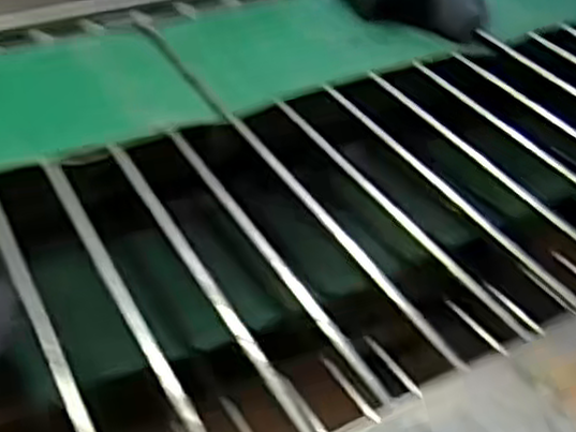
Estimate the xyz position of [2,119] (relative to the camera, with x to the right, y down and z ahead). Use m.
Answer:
(-0.326, -0.113, 1.001)

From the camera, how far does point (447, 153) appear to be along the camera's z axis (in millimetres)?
949

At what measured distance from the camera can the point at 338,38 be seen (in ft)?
3.752

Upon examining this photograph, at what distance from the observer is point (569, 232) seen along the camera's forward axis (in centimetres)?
81.2

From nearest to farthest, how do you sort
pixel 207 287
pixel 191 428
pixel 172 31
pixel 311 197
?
pixel 191 428 → pixel 207 287 → pixel 311 197 → pixel 172 31

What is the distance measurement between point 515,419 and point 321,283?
0.285m

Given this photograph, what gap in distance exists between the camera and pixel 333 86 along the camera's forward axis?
3.452 feet

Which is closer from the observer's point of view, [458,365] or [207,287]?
[458,365]

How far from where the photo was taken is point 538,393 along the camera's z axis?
603 mm

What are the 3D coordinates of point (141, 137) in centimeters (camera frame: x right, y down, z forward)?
(-16.8, -9.2, 98.5)

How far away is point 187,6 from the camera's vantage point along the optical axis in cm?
121.4

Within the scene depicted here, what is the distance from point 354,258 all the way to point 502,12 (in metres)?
0.648

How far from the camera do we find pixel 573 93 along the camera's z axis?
41.77 inches

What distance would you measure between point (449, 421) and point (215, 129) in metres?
0.514

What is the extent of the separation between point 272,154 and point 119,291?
0.834 feet

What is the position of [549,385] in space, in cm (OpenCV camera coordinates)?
(19.7, 12.8, 60.2)

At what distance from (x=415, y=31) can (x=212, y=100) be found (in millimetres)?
338

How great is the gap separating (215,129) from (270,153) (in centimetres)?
8.7

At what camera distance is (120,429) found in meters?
0.967

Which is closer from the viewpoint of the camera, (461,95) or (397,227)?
(397,227)

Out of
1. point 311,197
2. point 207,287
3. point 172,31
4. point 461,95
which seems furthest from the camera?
point 172,31

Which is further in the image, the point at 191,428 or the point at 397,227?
the point at 397,227

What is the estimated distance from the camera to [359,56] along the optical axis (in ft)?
3.668
